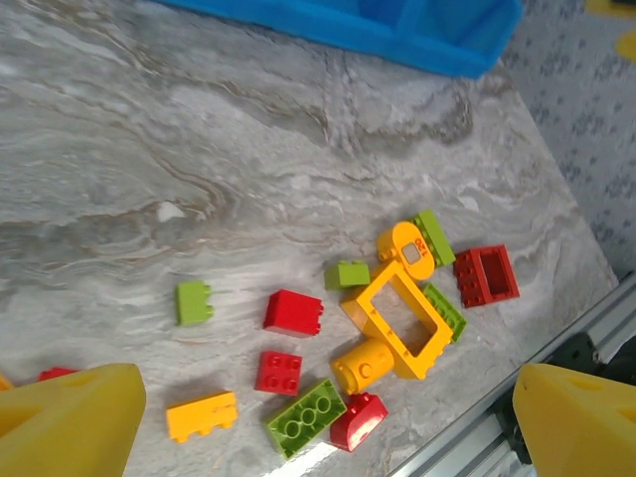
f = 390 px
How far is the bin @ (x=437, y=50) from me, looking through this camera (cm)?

47.9 centimetres.

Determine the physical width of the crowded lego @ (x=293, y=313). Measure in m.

0.046 metres.

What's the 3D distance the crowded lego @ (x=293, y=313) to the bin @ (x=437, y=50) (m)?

0.373 metres.

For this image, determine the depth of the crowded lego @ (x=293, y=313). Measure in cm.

32.5 centimetres.

